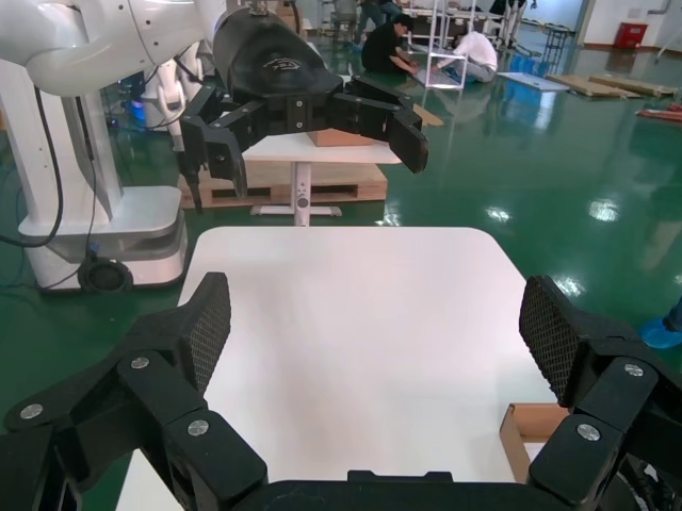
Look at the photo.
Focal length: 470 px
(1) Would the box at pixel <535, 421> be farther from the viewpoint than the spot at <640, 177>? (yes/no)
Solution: No.
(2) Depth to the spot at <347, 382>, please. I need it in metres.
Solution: 0.607 m.
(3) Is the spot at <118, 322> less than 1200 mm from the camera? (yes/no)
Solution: No.
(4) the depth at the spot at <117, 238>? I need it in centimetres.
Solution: 179.6 cm.
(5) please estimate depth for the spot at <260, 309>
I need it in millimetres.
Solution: 733 mm.
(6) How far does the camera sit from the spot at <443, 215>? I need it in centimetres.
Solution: 258.5 cm.
